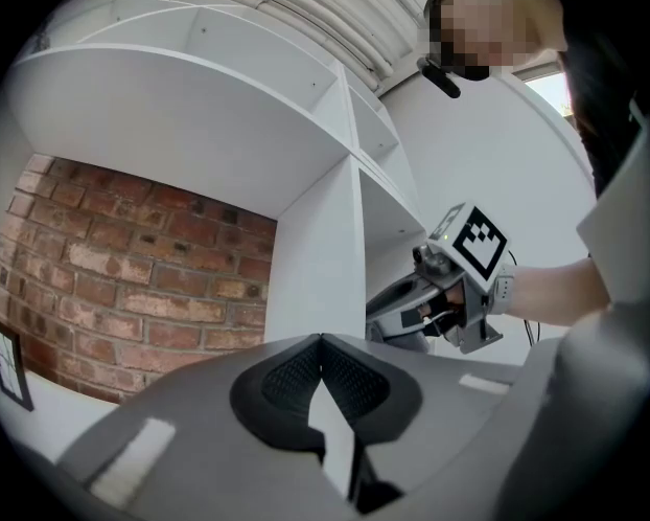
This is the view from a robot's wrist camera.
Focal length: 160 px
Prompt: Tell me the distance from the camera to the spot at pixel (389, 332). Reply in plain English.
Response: Depth: 15.6 cm.

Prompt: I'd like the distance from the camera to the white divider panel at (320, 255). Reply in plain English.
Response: Looks like 19.2 cm.

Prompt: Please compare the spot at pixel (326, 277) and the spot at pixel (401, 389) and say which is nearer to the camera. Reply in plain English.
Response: That would be the spot at pixel (401, 389).

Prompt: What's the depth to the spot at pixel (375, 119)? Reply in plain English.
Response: It's roughly 36.8 cm from the lens.

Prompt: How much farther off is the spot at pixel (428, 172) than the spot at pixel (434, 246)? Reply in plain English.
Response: Around 52.0 cm, I think.

